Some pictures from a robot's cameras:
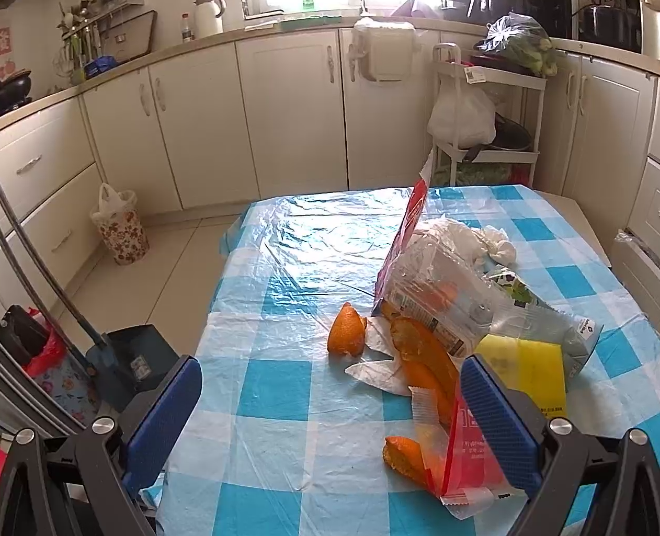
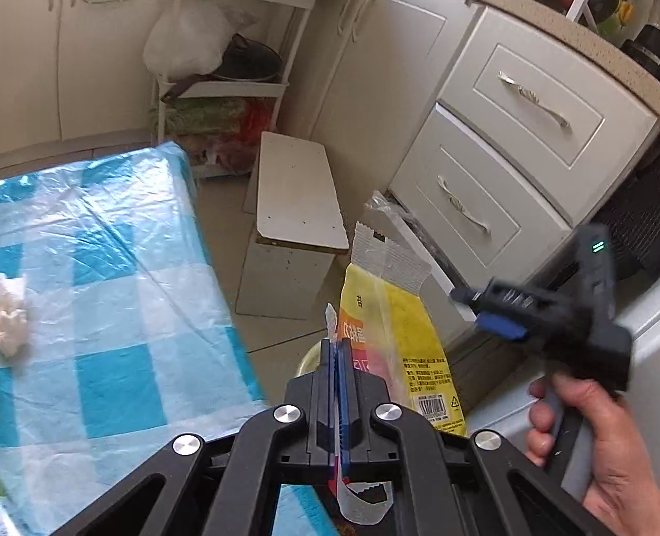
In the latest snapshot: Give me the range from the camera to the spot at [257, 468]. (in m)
0.058 m.
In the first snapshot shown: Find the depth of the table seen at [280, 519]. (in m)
0.157 m.
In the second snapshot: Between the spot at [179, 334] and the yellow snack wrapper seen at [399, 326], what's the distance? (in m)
0.141 m.
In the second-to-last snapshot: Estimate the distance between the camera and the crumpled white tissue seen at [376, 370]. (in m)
0.246 m.
